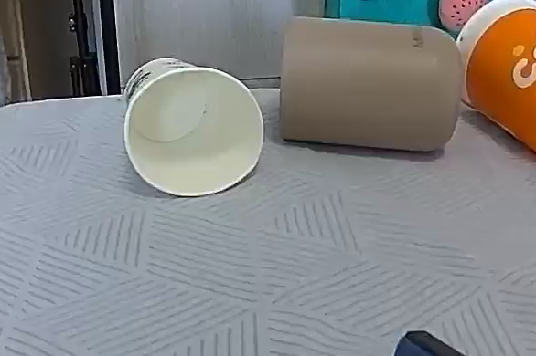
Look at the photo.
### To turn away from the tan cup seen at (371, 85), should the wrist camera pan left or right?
Left

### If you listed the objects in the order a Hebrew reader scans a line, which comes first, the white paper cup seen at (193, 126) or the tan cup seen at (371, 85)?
The tan cup

